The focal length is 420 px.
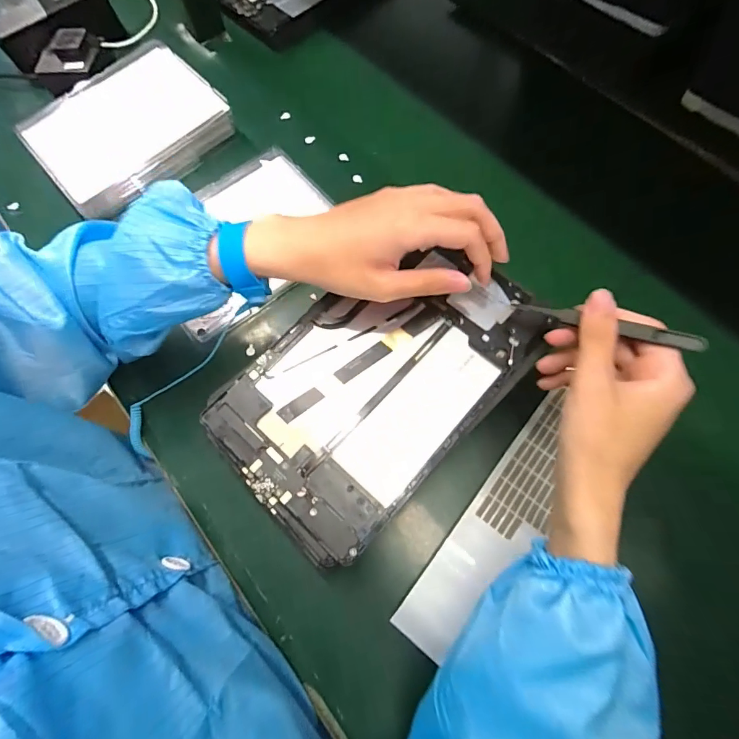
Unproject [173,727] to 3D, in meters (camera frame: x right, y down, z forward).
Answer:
(-0.090, 0.165, 0.195)

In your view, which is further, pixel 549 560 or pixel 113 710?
pixel 549 560

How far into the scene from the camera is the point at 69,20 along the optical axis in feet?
1.902

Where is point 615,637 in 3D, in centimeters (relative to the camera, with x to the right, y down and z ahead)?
(13.4, 14.5, 23.0)

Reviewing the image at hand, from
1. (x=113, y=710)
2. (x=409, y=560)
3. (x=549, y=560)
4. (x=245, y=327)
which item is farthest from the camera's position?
(x=245, y=327)

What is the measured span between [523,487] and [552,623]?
150 mm

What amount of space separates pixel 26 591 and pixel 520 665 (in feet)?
0.831

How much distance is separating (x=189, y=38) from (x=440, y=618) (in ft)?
2.569

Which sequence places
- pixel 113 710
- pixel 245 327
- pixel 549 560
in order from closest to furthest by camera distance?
pixel 113 710 → pixel 549 560 → pixel 245 327

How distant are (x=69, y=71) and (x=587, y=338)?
2.372 ft

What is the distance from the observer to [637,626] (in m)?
0.248

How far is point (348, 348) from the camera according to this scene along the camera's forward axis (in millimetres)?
328

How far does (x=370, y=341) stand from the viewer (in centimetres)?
32.9

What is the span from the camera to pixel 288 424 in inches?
12.14

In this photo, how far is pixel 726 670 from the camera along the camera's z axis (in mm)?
344

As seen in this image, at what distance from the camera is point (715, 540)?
385 millimetres

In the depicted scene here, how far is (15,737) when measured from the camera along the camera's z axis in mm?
145

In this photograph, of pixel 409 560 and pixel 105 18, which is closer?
pixel 409 560

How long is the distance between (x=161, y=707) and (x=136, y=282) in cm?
25.1

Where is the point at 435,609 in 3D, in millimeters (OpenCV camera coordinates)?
(52, 189, 333)

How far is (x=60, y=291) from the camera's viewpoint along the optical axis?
31.8 centimetres

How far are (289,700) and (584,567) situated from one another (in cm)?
19.9

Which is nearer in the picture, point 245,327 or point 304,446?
point 304,446
